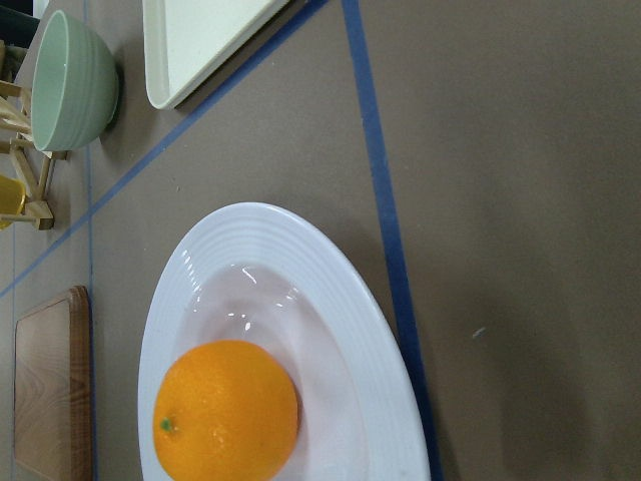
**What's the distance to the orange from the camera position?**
20.3 centimetres

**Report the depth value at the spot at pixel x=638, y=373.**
13.4 centimetres

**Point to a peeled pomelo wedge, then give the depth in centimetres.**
Not in this picture

